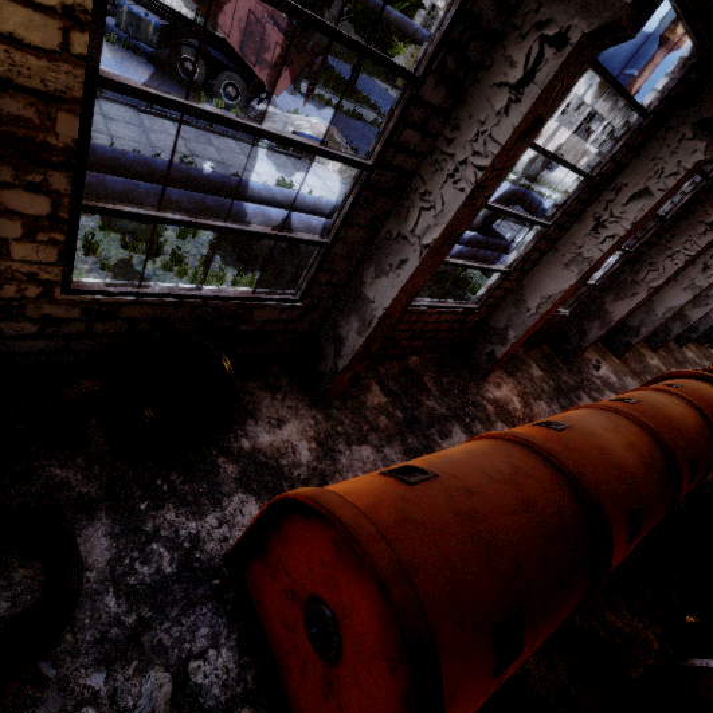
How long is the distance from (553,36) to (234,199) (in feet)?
22.0

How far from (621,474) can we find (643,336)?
39.4ft

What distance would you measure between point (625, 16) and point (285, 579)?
18.4ft

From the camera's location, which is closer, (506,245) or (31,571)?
(31,571)

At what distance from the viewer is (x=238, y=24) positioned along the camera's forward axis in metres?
13.4

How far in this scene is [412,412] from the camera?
26.0 feet

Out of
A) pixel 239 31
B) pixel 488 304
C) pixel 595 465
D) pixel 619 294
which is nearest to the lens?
pixel 595 465

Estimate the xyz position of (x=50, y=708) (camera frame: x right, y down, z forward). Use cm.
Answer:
(-232, 265, 326)

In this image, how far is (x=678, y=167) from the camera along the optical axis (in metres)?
6.96

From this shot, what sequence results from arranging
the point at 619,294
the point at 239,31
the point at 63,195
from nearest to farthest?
the point at 63,195, the point at 619,294, the point at 239,31

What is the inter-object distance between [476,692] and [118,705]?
2.83 metres

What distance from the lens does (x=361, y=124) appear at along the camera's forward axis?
2481 centimetres

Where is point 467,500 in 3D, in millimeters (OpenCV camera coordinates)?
(977, 1263, 3874)

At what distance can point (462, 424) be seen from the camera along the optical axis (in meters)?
8.44

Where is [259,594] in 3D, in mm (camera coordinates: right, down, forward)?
(-952, 2320, 4254)

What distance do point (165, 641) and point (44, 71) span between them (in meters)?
4.72

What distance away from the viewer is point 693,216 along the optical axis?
1053 cm

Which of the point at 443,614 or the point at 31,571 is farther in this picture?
the point at 31,571

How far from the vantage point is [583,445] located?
5619mm

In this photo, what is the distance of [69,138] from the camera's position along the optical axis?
3144 millimetres

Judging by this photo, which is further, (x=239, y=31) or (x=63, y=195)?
(x=239, y=31)

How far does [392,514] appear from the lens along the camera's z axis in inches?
134

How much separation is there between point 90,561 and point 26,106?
3.90 meters
